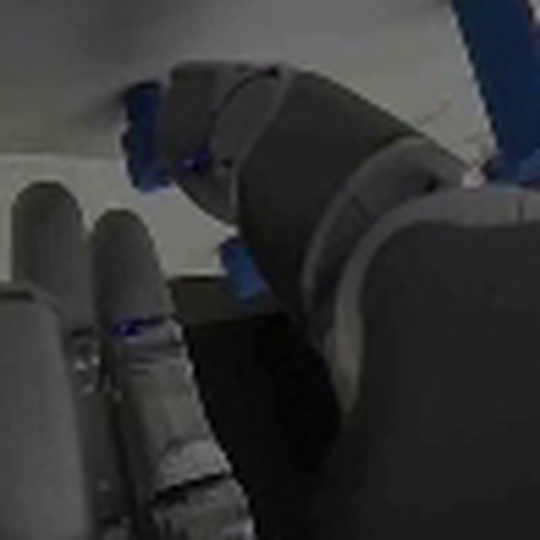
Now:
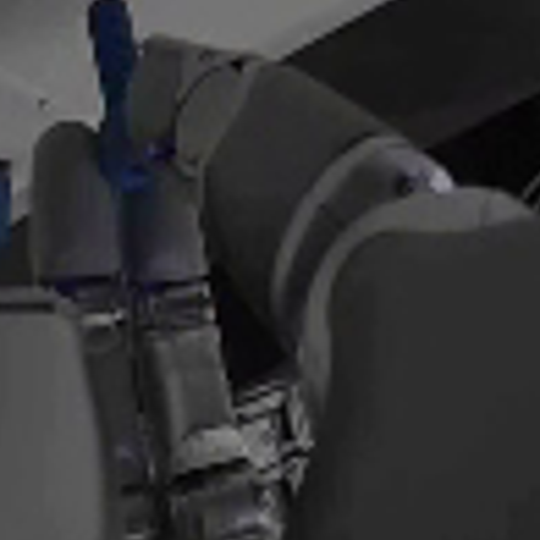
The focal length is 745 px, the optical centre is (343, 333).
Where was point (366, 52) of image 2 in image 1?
out of view
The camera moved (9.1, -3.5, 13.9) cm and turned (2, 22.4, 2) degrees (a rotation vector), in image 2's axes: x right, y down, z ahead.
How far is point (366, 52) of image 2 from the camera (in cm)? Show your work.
Match in image 1: out of view, so can't triangulate
Depth by eye ≈ 30.4 cm
